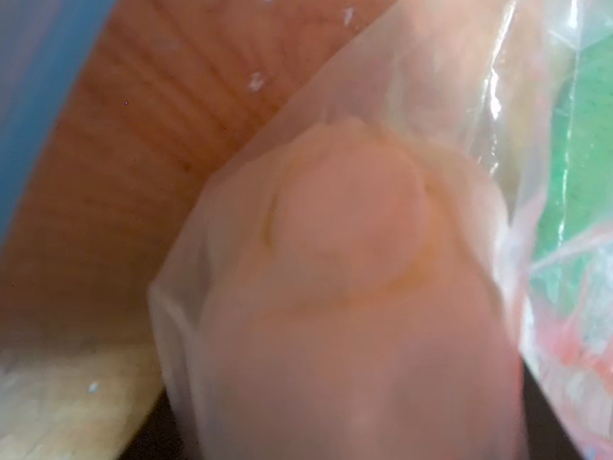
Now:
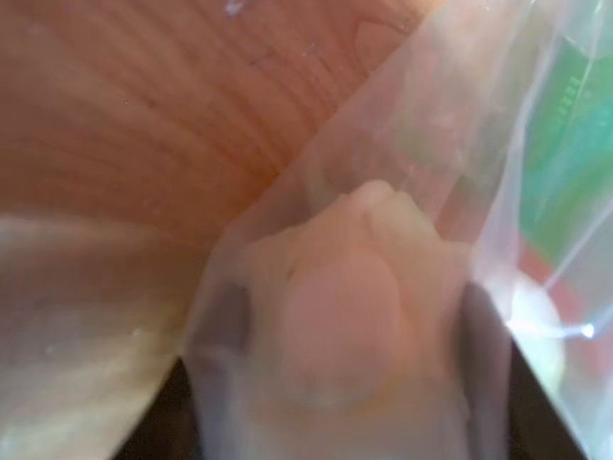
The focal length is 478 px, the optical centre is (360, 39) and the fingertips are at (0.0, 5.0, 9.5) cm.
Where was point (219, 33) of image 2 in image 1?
[244, 106]
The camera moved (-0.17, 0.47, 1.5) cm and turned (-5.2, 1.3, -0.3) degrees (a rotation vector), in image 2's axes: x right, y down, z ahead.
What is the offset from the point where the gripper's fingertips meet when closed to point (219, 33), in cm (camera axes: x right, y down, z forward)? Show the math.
In image 1: (244, 106)
Lens distortion: small, but non-square pixels can throw off triangulation
Depth ≈ 8.1 cm
Right of the camera = (x - centre x) · depth / focal length = (219 - 360) · 8.1 / 478 = -2.4 cm
Down from the camera = (y - centre y) · depth / focal length = (33 - 39) · 8.1 / 478 = -0.1 cm
From the fingertips = (right, down, depth) - fingertips = (-2.4, -0.1, 8.1) - (0.0, 5.0, 9.5) = (-2.4, -5.1, -1.4) cm
Would closing now pinch that exact spot? no
